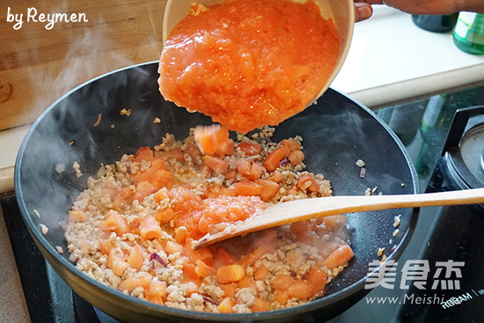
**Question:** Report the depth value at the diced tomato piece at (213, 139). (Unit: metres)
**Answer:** It's roughly 0.498m from the lens.

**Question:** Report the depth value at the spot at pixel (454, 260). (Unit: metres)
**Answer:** It's roughly 0.496m from the lens.

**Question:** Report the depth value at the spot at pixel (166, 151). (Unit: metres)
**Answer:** It's roughly 0.537m from the lens.

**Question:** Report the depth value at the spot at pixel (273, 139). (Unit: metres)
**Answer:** It's roughly 0.552m from the lens.

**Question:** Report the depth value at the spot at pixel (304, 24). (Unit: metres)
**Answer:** It's roughly 0.433m from the lens.

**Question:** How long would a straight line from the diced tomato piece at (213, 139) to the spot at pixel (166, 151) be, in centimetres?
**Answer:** My estimate is 5.2cm.

